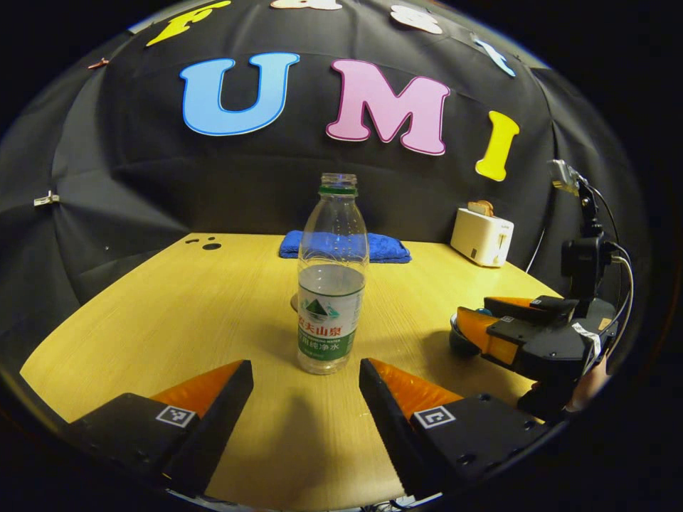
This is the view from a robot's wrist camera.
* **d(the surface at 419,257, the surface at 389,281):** 7.9 in
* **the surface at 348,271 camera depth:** 7.3 in
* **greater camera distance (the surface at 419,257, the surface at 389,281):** the surface at 419,257
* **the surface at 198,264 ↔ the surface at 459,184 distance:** 31.8 in
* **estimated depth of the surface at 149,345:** 8.0 in
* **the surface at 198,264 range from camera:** 17.3 in
